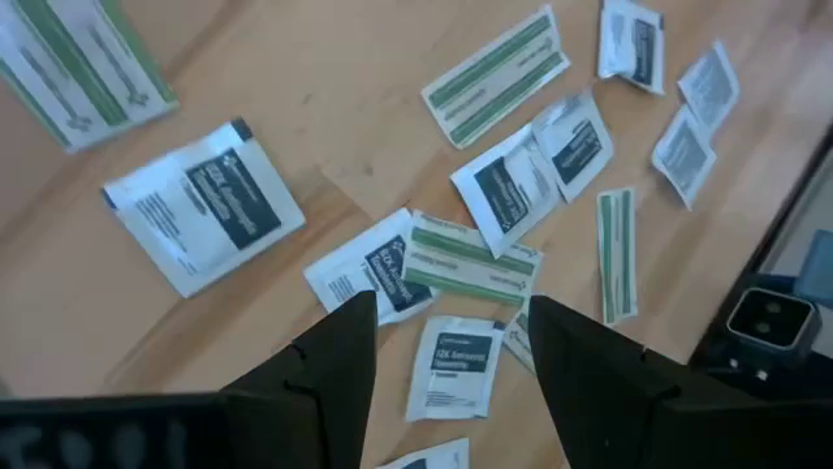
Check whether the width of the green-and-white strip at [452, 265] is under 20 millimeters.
no
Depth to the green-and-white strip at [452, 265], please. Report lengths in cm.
21.7 centimeters.
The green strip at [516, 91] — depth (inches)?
The green strip at [516, 91] sits about 8.6 inches away.
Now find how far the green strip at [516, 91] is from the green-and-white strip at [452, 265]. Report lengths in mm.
I get 96 millimeters.
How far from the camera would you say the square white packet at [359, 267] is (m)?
Close to 0.195 meters.
